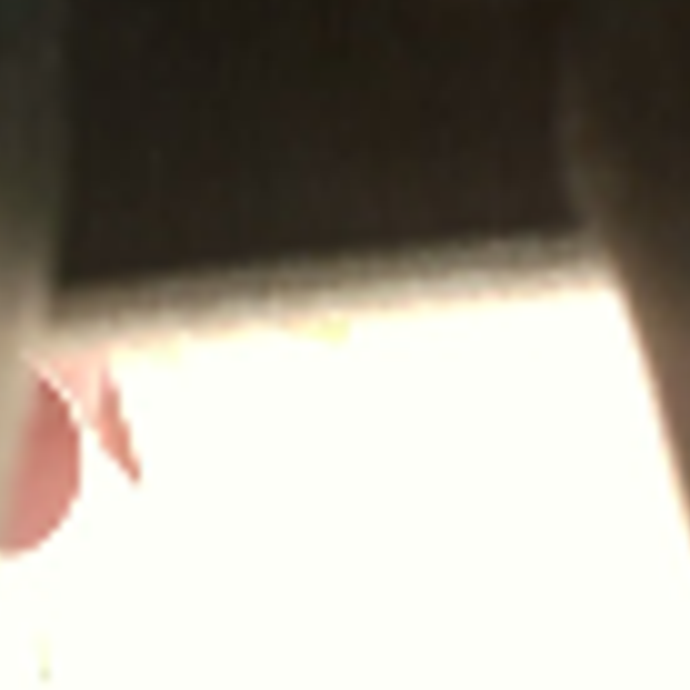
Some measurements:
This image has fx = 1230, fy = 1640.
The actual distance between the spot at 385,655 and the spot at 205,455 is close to 15.3 centimetres.
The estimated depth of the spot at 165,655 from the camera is 76.9 centimetres.
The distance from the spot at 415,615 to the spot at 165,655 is 15.5 centimetres.
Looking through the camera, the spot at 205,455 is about 71.9 centimetres away.
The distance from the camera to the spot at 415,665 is 78.0 centimetres.
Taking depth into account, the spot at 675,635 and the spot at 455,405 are 18.6 centimetres apart.
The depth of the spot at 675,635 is 78.0 centimetres.
